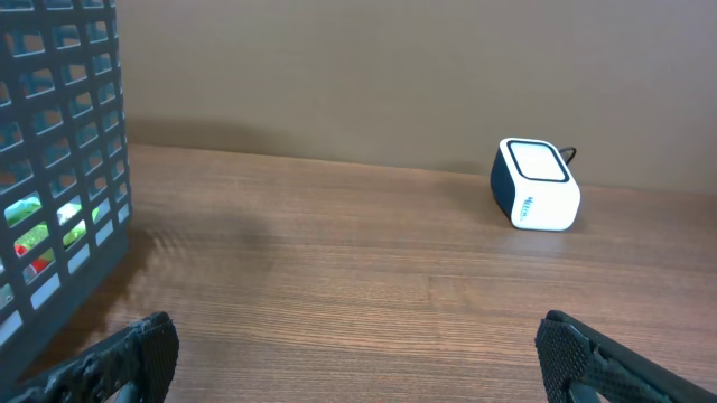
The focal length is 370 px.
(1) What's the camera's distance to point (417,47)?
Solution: 54.3 centimetres
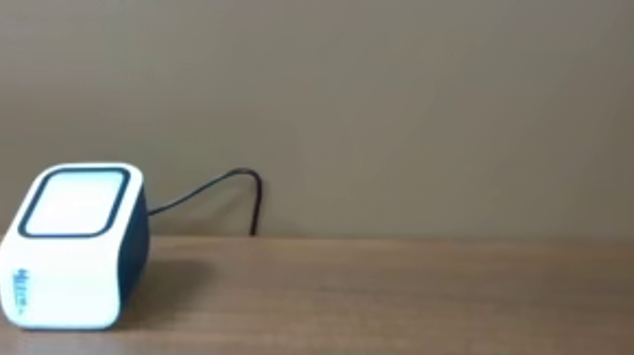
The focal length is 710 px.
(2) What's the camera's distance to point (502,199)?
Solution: 60.7 centimetres
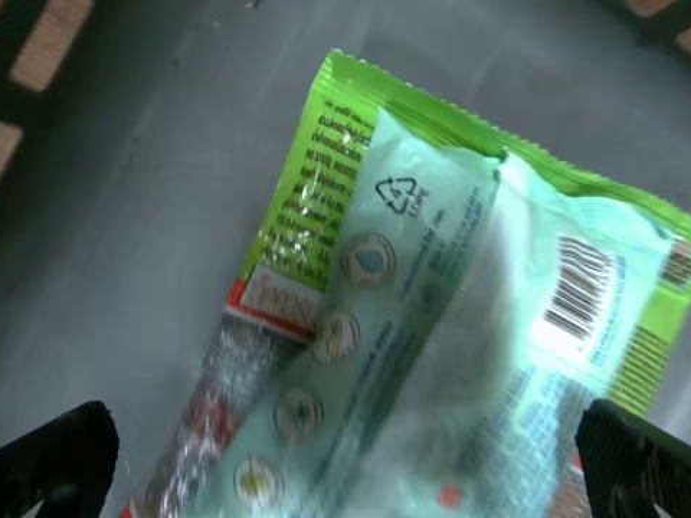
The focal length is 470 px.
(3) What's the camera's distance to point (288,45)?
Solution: 13.7 centimetres
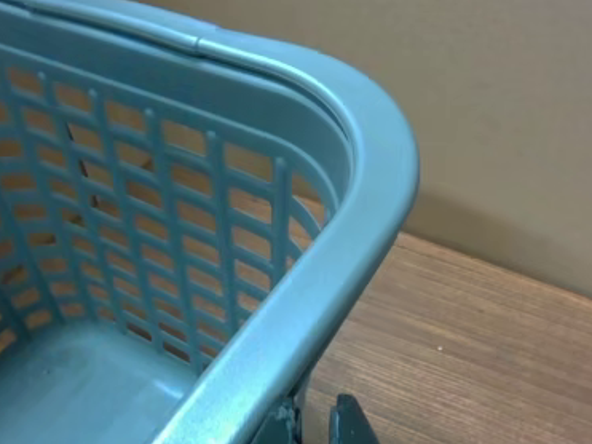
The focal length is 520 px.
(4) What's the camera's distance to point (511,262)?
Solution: 48.4 centimetres
